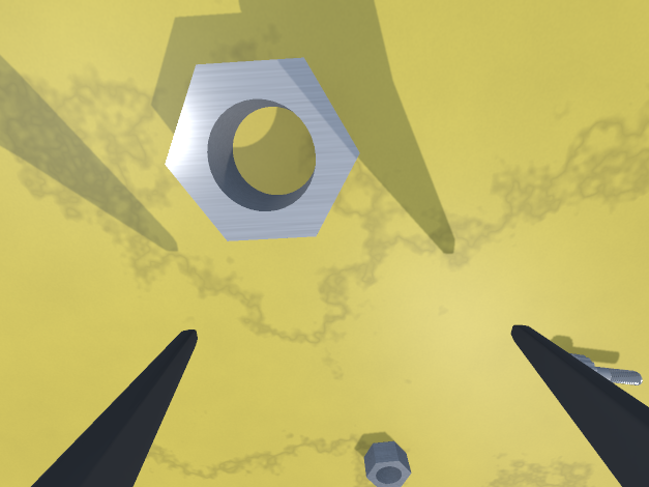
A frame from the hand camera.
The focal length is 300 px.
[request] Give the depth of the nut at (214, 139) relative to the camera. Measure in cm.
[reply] About 7.1 centimeters.
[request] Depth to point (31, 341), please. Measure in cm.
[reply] About 11.0 centimeters.
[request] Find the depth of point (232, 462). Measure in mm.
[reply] About 133 millimeters.
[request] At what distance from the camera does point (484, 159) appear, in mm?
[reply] About 88 millimeters.
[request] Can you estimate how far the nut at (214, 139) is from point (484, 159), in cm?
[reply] About 7.5 centimeters.
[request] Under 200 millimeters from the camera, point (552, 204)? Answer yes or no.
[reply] Yes.
